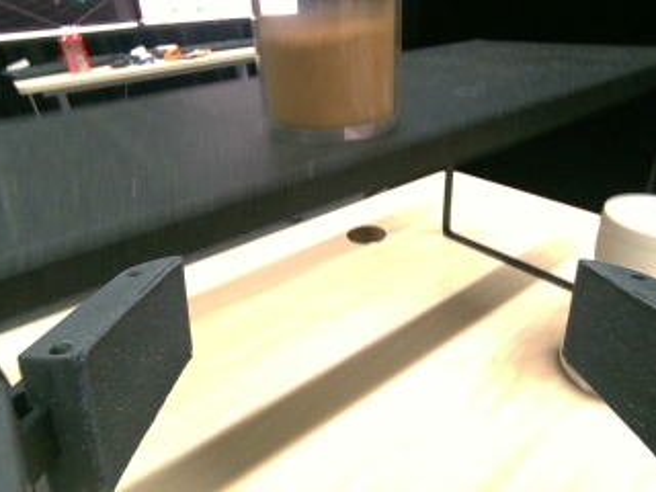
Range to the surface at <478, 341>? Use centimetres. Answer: 33.2
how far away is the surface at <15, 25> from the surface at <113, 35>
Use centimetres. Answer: 30.9
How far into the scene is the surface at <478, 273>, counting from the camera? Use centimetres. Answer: 40.9
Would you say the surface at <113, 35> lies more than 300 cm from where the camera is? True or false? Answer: False
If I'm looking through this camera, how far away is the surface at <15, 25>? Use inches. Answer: 60.9
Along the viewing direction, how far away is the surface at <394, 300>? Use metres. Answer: 0.383
